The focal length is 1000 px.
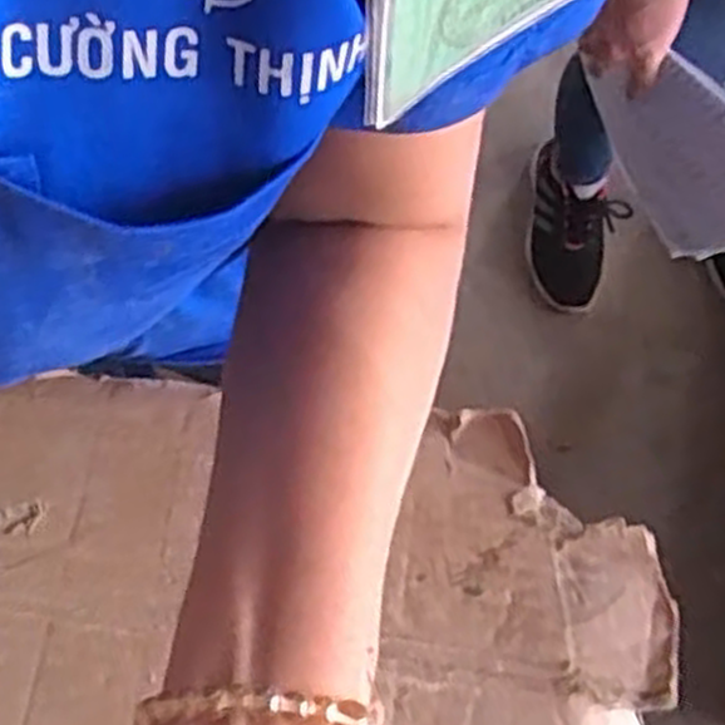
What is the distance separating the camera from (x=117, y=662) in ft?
1.448

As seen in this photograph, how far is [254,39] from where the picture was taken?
0.644 ft

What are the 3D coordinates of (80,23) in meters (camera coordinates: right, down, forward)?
(-0.056, -0.067, 0.190)

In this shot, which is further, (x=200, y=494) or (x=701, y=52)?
(x=701, y=52)

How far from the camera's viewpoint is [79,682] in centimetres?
44.2

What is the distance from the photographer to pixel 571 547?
45.5cm

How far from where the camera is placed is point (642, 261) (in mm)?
1279

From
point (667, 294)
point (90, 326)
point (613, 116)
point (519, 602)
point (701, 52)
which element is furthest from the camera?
point (667, 294)

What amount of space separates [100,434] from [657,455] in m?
0.919

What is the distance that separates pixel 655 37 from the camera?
2.048ft

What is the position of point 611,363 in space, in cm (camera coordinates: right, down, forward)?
(31.5, -0.2, 130.0)

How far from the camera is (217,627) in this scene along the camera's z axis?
272 millimetres

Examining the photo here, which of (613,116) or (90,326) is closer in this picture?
(90,326)

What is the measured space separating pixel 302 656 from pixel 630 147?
2.082 ft

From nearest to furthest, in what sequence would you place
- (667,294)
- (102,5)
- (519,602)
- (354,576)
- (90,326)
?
1. (102,5)
2. (90,326)
3. (354,576)
4. (519,602)
5. (667,294)

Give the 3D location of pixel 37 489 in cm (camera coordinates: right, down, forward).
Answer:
(-14.9, 5.8, 46.1)

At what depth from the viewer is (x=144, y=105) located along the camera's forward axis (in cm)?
20.7

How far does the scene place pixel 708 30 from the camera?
2.250 ft

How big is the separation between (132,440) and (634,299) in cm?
93.7

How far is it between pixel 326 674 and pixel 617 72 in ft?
1.824

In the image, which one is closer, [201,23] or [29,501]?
[201,23]

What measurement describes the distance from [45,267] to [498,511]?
0.286 meters

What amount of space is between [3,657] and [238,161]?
0.315 metres
